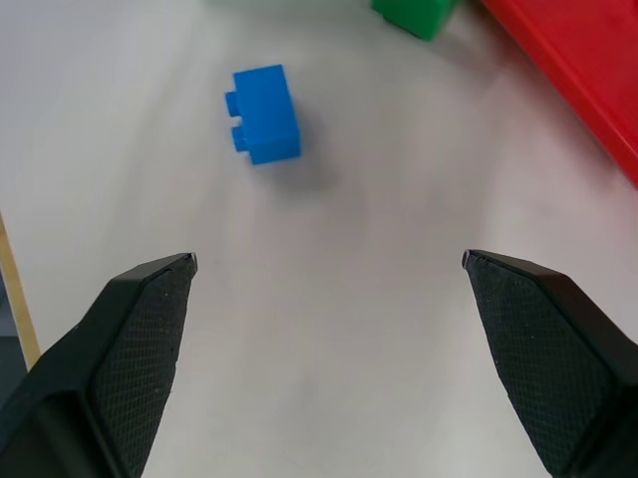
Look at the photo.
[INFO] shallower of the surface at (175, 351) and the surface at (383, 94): surface at (175, 351)
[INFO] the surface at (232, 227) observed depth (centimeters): 14.8
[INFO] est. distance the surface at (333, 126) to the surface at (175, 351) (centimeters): 10.8
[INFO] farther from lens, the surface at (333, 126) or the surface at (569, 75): surface at (333, 126)
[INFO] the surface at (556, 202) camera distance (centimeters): 14.7
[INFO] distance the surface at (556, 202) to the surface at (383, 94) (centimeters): 8.0
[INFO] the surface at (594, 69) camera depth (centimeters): 12.9
